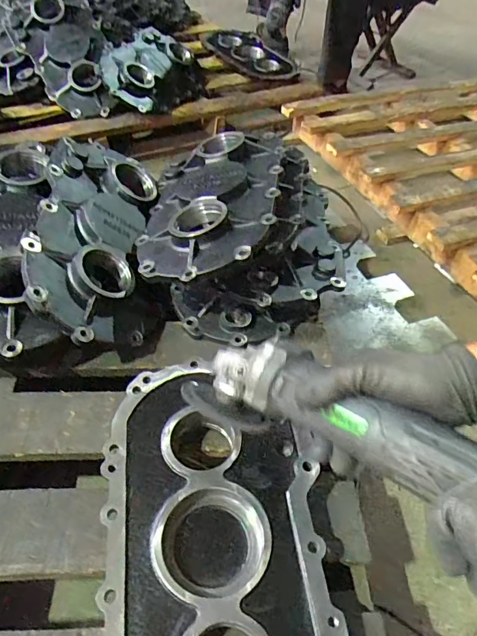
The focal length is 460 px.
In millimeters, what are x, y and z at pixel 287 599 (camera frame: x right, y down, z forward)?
(45, 259, 418)

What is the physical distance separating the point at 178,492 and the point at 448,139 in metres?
1.171

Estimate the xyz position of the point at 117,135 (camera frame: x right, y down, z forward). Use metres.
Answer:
(-0.320, -0.482, 1.207)

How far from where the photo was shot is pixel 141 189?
30.47 inches

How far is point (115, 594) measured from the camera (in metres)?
0.416

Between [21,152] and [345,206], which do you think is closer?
[21,152]

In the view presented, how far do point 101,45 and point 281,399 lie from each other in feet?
3.744

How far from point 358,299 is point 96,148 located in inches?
22.47

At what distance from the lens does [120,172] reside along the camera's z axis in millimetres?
756

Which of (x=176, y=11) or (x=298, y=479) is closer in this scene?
(x=298, y=479)

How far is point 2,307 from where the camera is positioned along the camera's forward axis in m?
0.574

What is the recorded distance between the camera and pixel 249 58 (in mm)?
1415

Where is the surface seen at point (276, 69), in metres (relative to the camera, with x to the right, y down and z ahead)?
(0.115, -0.750, 1.375)

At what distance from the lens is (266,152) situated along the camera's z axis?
0.745 m

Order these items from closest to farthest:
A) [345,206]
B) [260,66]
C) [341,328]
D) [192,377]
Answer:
1. [192,377]
2. [341,328]
3. [345,206]
4. [260,66]

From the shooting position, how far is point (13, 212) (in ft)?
2.108

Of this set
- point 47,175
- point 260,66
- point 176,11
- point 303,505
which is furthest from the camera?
point 176,11

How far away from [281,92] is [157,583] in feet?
4.278

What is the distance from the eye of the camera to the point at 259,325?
26.18 inches

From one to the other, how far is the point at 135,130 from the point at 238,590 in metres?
1.122

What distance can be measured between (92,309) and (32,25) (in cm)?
97.9

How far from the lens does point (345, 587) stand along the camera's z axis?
47.1 centimetres

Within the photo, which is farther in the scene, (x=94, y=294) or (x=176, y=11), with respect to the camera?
(x=176, y=11)
